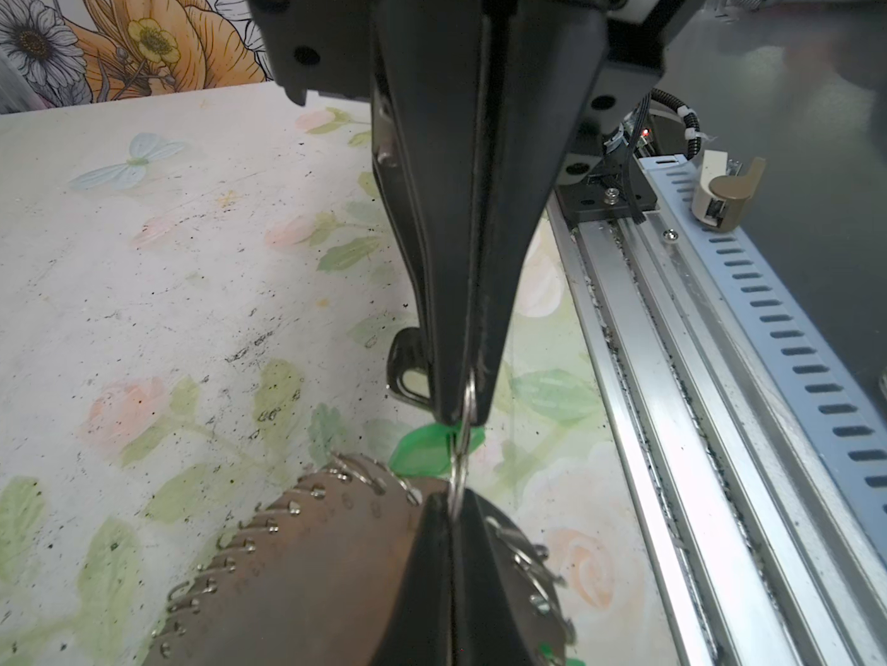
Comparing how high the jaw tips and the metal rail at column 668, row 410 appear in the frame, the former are lower.
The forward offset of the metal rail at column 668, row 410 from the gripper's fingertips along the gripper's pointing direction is 11.0 cm.
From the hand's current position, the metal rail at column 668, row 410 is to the right.
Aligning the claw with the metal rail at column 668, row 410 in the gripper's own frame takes 11.8 cm to the right and 7.4 cm down.
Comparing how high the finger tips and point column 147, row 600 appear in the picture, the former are higher.
